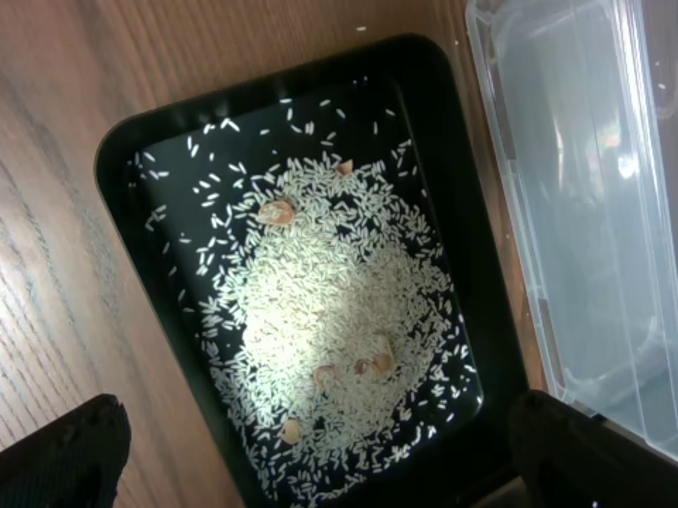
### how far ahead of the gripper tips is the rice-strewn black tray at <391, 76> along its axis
22.4 centimeters

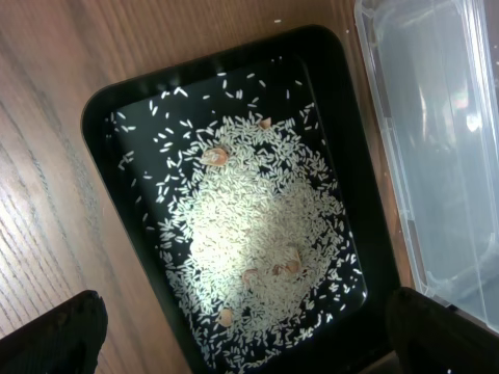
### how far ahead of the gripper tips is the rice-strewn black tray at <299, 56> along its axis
22.4 centimeters

